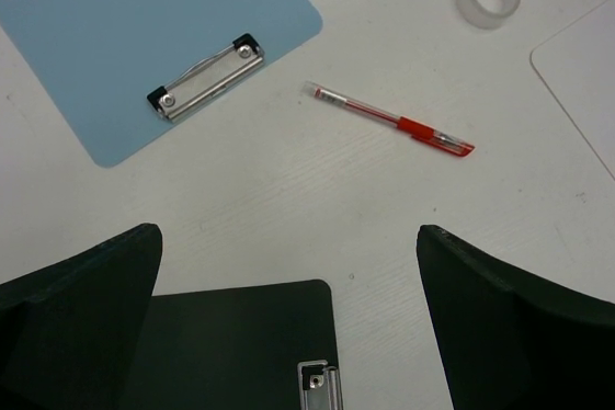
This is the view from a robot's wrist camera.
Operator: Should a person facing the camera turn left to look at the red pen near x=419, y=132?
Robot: yes
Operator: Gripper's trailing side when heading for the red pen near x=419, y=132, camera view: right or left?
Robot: left
